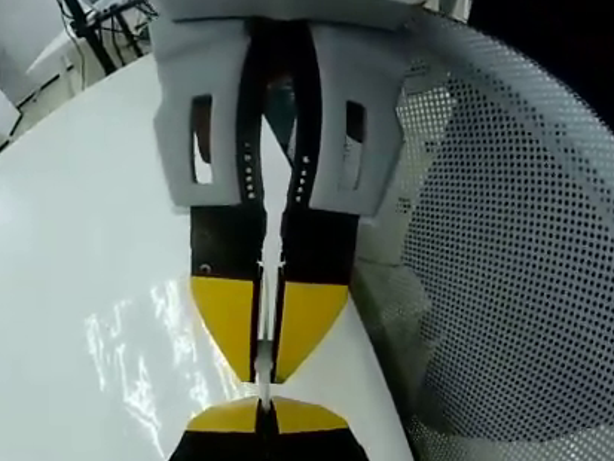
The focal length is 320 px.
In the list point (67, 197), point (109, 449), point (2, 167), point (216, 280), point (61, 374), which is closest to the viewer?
point (216, 280)

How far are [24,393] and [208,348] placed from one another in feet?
0.817

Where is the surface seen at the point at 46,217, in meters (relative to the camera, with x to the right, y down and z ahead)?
(-0.372, -0.026, 0.343)

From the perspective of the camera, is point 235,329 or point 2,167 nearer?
point 235,329

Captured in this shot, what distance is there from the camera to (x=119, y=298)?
257 millimetres

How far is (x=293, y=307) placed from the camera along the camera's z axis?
0.368ft

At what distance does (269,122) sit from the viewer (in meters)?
0.348

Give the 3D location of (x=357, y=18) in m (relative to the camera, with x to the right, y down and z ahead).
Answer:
(0.017, -0.061, 0.076)

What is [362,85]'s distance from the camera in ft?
0.303

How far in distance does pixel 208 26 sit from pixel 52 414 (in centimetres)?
34.8

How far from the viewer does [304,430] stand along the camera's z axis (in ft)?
0.279

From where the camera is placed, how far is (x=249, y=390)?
0.203m

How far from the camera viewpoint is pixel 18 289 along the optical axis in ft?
0.933

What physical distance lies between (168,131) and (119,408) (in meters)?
0.239

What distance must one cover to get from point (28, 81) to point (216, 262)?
4664 mm

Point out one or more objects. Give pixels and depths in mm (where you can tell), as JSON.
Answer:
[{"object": "clear plastic zip bag", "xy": [139, 339]}, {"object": "white table", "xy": [30, 339], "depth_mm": 242}]

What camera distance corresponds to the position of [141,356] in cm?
22.5

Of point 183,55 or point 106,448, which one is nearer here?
point 183,55
